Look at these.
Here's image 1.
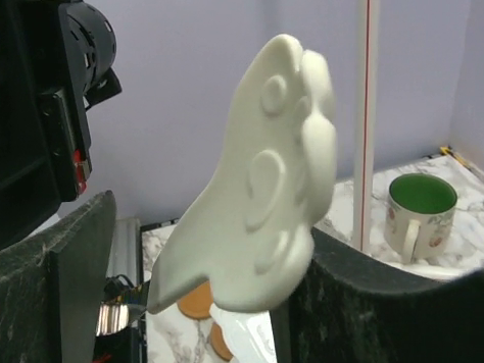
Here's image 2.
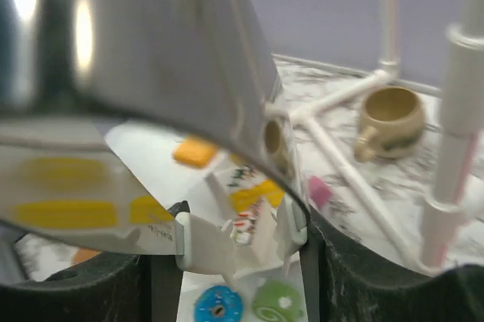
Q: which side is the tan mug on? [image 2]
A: right
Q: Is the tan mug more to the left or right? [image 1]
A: right
